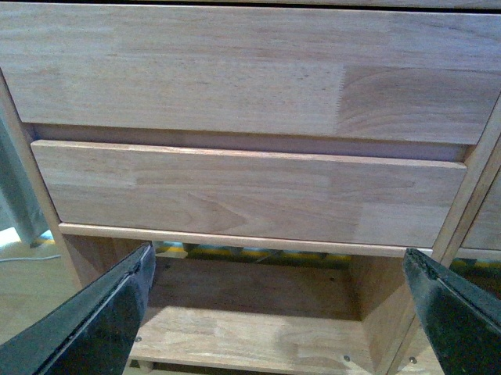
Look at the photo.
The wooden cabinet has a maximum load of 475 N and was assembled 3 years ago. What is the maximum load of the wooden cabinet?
475 N
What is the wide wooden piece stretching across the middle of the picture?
A drawer front
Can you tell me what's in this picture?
A light wooden cabinet with wide, plain drawer fronts above an open space at the bottom, seen between two dark gripper fingers.
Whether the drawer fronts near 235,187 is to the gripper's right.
no
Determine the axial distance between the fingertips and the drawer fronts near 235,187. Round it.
The drawer fronts near 235,187: 11 in.
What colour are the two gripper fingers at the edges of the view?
Black or dark grey
